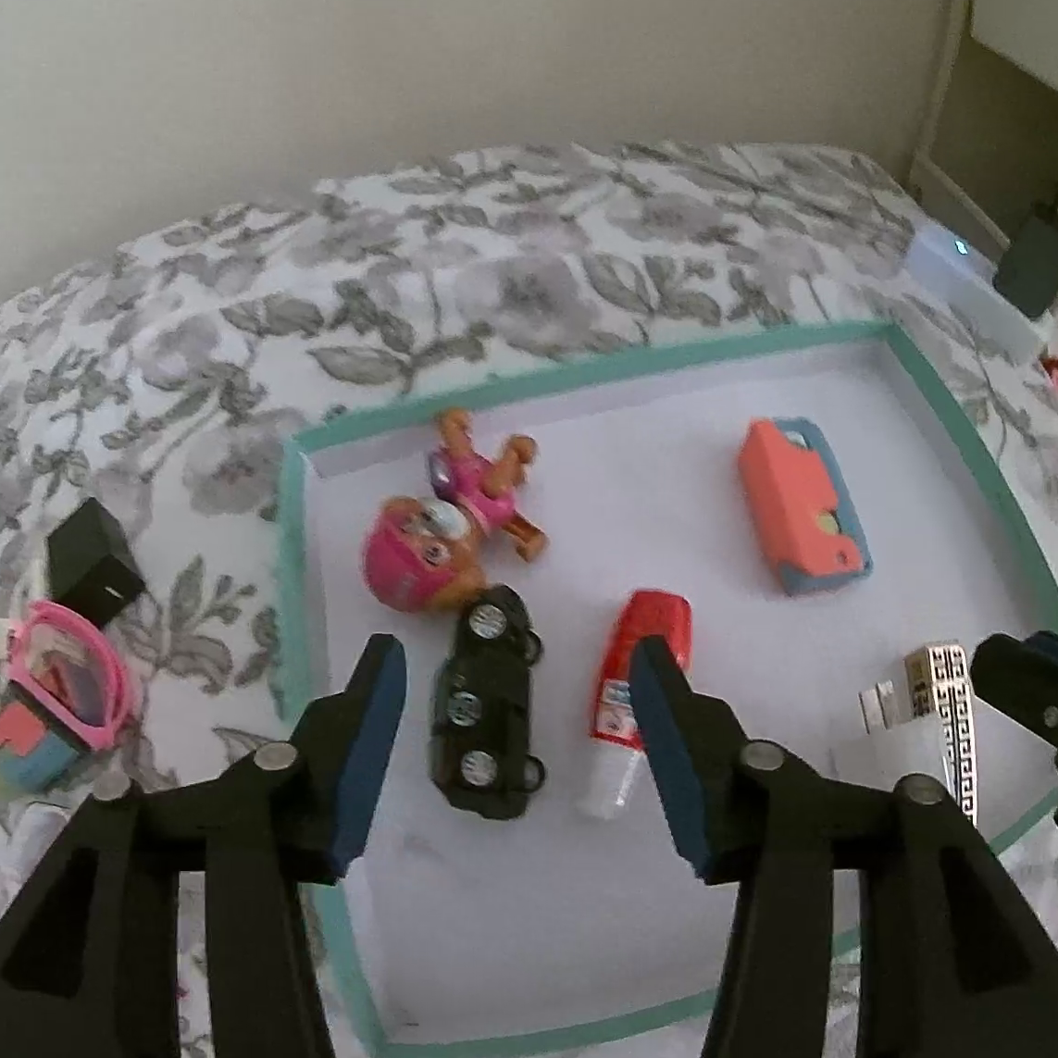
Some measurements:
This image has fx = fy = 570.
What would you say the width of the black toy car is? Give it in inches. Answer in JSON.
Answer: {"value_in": 1.2}
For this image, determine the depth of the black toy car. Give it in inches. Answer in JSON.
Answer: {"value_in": 6.2}
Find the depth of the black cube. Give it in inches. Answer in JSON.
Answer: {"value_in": 7.8}
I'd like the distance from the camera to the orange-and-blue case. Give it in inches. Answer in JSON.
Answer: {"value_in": 7.5}
